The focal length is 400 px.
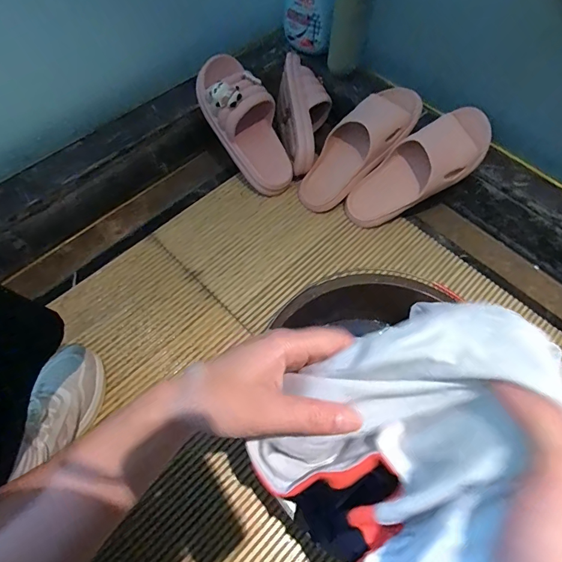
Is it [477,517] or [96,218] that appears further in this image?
[96,218]

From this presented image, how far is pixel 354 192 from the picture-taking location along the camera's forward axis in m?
0.70

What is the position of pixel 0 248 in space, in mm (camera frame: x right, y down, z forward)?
(-424, -49, 609)

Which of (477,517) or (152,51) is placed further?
(152,51)

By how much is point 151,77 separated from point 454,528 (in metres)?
0.74

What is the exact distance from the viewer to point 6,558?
0.24 meters

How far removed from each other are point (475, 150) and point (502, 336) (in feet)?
1.70

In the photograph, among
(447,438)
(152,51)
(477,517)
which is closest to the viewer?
(477,517)

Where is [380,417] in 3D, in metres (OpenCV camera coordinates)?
(0.060, 0.082, 0.242)

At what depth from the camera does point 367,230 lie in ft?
2.34

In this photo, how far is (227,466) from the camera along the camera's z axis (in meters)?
0.52

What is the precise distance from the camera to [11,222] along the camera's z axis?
0.60 m

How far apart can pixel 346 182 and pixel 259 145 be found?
16.6cm

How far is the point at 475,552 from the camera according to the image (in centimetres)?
17.7

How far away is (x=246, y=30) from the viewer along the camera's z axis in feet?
2.36

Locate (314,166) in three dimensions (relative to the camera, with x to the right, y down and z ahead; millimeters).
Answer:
(59, -204, 718)

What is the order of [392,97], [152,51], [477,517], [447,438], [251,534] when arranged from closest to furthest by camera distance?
1. [477,517]
2. [447,438]
3. [251,534]
4. [152,51]
5. [392,97]

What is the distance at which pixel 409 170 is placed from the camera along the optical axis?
66.4 centimetres

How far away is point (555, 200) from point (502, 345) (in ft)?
1.85

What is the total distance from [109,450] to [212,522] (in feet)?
1.02

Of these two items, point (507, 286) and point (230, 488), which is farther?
point (507, 286)

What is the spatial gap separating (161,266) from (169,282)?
0.03 metres

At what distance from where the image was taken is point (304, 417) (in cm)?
23.7
